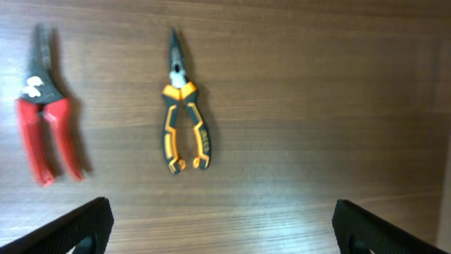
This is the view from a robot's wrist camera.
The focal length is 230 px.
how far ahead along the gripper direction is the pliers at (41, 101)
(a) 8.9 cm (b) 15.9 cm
(b)

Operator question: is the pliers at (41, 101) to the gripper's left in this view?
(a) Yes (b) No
(a)

